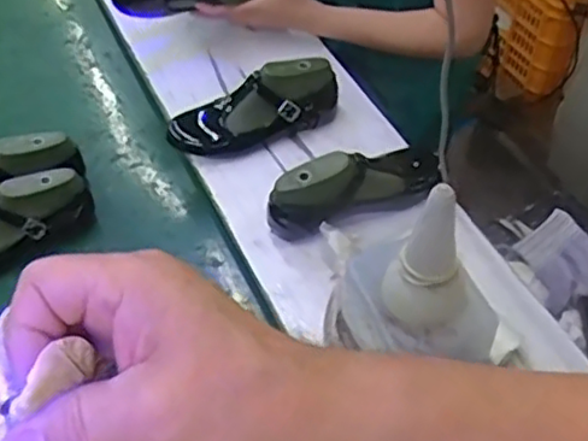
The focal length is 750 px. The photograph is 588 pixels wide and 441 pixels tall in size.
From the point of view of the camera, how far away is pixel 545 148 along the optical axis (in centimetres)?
178.5

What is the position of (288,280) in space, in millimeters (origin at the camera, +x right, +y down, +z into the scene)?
(-6, 64, 824)

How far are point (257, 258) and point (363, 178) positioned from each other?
0.481ft

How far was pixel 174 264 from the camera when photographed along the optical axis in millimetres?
282

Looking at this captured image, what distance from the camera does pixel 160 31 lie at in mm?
1082

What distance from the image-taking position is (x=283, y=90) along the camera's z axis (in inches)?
35.47

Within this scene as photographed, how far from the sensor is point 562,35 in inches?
67.40

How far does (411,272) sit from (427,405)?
0.324 metres

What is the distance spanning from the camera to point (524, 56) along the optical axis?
1859mm

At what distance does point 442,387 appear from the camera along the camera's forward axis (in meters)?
0.299

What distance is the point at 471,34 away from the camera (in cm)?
109.1

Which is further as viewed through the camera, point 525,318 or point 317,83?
point 317,83

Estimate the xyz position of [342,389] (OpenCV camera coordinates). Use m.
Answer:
(0.018, 0.062, 0.283)

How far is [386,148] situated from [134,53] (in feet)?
1.341

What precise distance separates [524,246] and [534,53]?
1037 mm

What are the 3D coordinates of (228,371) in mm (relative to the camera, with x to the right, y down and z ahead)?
(-23, 52, 264)

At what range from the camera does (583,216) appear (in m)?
1.793

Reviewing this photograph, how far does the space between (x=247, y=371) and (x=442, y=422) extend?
0.080m

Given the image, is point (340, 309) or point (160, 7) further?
point (160, 7)

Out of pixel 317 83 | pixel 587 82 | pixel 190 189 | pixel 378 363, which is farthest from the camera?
pixel 587 82

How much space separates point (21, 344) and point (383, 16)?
81.5 centimetres

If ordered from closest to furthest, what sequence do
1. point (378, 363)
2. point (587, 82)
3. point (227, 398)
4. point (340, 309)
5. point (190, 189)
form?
point (227, 398) → point (378, 363) → point (340, 309) → point (190, 189) → point (587, 82)

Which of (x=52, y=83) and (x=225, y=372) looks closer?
(x=225, y=372)
